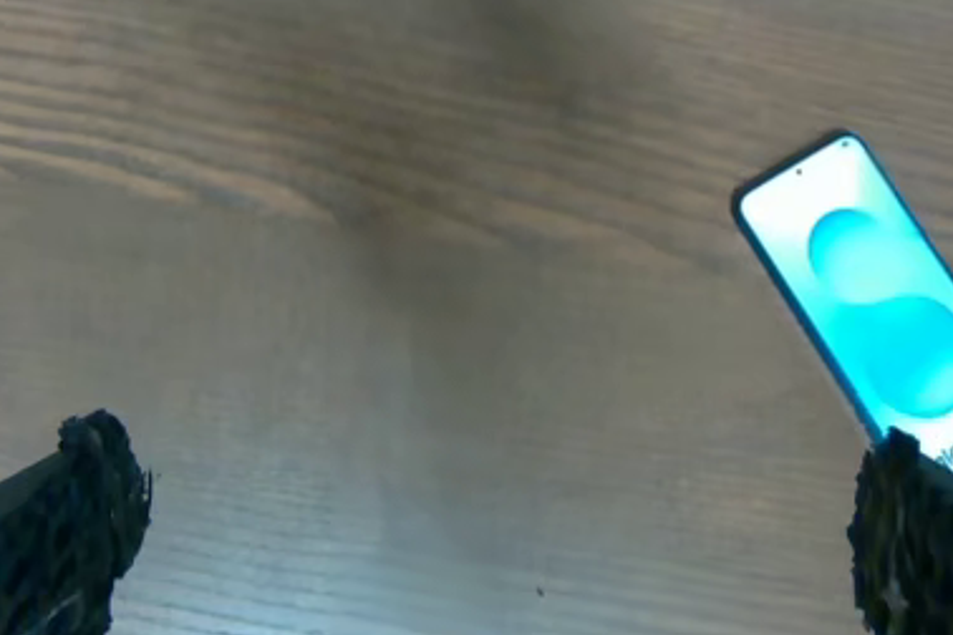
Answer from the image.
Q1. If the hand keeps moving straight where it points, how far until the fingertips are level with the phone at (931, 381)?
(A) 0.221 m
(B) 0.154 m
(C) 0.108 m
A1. (A)

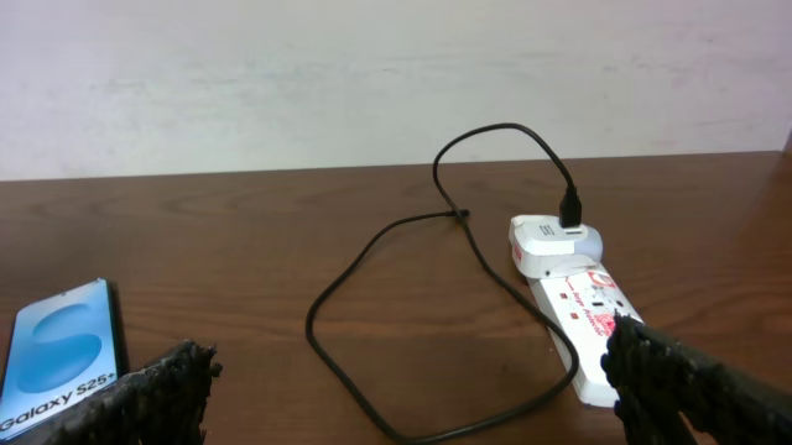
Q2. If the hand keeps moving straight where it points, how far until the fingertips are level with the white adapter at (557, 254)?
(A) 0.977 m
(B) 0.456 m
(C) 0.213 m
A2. (C)

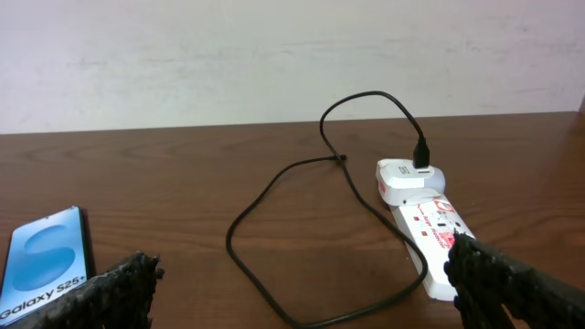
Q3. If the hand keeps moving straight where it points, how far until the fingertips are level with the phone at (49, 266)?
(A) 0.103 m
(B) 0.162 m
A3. (B)

